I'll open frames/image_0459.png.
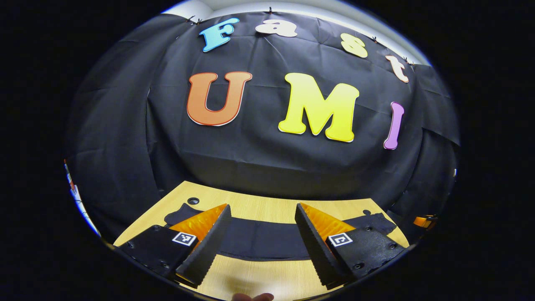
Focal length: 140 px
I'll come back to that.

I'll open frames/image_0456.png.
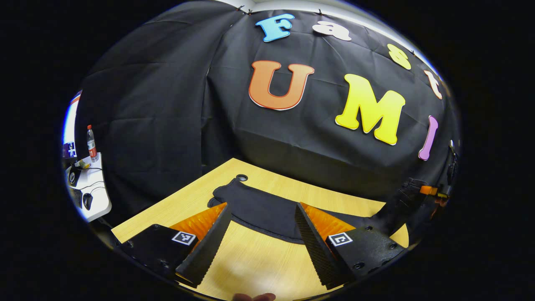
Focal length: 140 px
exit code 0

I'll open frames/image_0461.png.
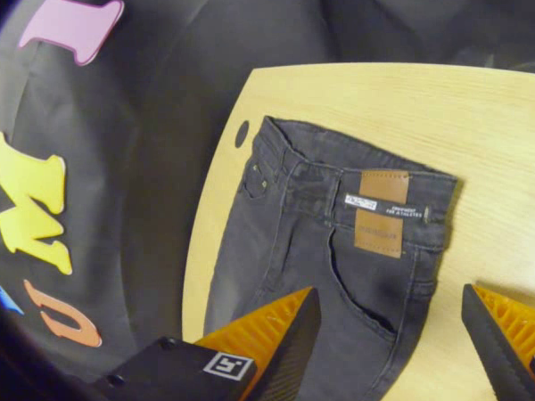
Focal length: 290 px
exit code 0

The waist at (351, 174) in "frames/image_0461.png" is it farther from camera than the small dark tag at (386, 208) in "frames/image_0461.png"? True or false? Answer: true
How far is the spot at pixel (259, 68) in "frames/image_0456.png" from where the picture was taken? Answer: It's about 22.5 inches away.
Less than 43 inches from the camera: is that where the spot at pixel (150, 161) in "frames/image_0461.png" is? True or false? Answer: true
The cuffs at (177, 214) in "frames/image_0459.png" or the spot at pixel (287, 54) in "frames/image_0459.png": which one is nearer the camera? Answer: Closer: the cuffs at (177, 214) in "frames/image_0459.png"
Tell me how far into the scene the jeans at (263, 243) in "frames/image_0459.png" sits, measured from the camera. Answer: 12.6 inches.
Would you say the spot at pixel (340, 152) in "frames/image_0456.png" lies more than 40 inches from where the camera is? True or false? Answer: false
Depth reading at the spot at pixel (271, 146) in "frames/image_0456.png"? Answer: Its depth is about 25.4 inches.
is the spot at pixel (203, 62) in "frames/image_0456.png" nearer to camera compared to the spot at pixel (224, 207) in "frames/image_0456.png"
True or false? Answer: false
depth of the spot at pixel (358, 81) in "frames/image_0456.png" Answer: Depth: 16.4 inches.
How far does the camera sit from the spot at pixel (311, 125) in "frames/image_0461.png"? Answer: Around 11.8 inches.
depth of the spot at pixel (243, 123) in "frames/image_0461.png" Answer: About 20.9 inches from the camera.
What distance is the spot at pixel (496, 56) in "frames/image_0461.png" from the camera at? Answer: Looks like 23.3 inches.
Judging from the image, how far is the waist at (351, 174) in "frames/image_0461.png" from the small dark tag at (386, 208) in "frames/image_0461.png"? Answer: I get 1.9 inches.
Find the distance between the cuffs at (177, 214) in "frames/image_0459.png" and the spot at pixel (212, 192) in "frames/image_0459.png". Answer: Around 8.9 inches.
